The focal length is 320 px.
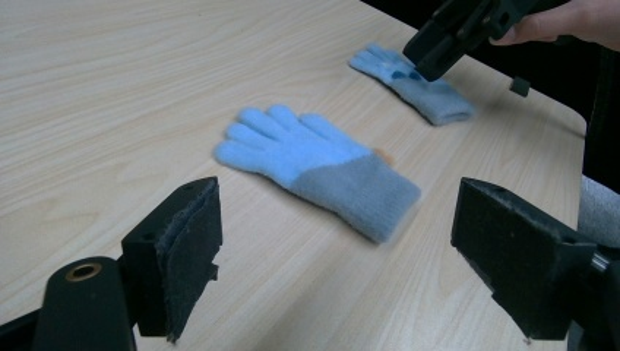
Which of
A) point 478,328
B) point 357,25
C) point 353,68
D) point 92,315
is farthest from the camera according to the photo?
point 357,25

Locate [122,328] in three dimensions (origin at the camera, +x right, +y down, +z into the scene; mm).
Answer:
(-29, 24, 49)

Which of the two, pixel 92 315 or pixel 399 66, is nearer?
pixel 92 315

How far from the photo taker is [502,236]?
3.05 inches

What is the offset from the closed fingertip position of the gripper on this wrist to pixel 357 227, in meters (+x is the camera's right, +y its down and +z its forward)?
(0.018, 0.023, 0.072)

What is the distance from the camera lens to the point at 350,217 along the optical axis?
18.5cm

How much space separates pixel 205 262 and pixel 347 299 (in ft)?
0.328

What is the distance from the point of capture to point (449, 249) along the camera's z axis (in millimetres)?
200

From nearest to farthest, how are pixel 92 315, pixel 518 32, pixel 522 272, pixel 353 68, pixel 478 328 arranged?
pixel 92 315, pixel 522 272, pixel 478 328, pixel 518 32, pixel 353 68

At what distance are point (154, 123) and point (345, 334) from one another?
178mm

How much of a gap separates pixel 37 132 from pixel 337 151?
185 mm

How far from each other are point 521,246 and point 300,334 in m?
0.108

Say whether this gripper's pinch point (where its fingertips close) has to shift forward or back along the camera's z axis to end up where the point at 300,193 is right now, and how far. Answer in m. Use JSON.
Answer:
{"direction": "forward", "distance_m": 0.079}

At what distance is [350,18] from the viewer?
0.420 metres

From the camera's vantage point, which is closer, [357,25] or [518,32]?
[518,32]

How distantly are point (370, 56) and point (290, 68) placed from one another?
3.84 inches

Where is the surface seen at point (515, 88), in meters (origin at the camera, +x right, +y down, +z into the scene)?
(0.254, -0.108, 0.390)

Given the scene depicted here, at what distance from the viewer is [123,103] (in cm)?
22.1

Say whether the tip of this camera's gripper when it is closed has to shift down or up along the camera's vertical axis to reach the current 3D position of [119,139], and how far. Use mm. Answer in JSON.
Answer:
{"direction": "up", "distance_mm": 30}

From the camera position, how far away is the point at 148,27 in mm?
294

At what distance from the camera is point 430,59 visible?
0.944ft

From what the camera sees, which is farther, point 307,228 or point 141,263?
point 307,228

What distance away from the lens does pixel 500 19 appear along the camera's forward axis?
0.247 meters

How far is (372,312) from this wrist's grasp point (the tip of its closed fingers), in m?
0.081

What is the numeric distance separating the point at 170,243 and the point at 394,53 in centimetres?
35.4

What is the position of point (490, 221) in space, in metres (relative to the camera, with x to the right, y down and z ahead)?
(0.046, 0.012, 0.081)

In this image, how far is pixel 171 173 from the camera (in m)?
0.191
